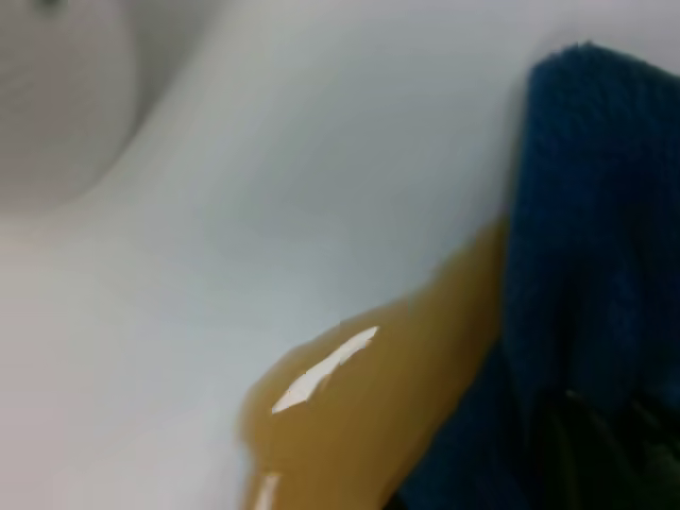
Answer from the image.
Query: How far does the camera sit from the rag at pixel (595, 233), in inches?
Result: 5.0 in.
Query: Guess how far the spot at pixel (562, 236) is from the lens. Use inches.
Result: 5.0 in.
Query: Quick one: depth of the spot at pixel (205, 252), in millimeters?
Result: 131 mm.
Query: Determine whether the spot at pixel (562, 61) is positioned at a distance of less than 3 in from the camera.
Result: No.
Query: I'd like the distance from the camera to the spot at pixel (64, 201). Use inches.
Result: 5.1 in.
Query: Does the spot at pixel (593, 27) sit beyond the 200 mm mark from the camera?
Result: No.
